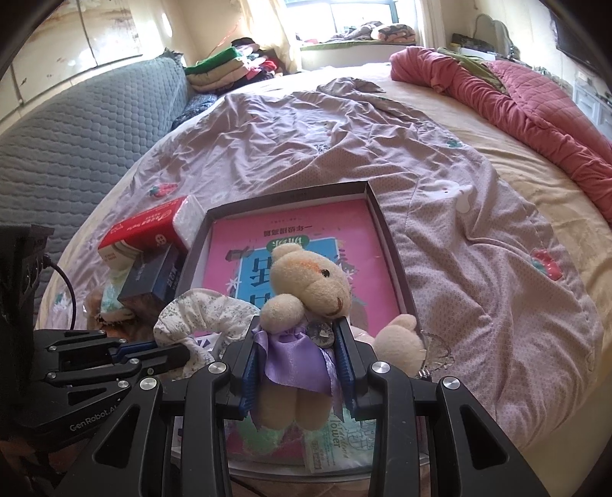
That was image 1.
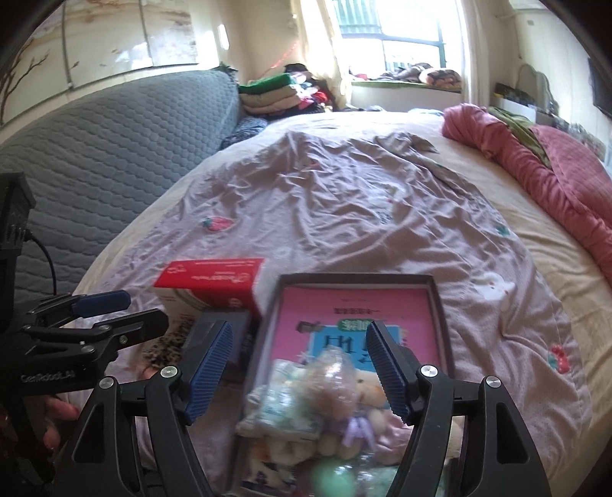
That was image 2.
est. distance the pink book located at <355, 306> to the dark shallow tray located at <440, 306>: 116 mm
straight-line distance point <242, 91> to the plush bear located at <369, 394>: 2057 mm
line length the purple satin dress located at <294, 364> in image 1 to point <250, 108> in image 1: 771 mm
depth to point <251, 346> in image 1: 94 mm
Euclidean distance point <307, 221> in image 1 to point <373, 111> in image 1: 411 mm
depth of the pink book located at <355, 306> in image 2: 315 mm
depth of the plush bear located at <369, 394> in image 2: 192 mm
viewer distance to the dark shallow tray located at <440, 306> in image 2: 263 mm
